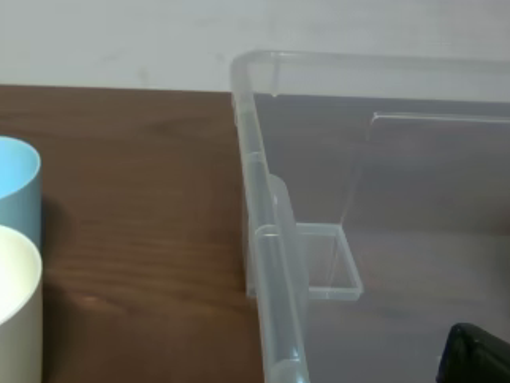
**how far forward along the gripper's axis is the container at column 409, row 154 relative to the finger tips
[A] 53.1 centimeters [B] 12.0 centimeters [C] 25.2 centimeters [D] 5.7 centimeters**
C

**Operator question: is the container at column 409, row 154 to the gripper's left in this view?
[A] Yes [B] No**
B

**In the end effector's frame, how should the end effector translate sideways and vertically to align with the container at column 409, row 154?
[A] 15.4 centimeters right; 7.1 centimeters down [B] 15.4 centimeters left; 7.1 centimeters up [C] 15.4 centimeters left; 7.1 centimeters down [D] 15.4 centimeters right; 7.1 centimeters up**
A

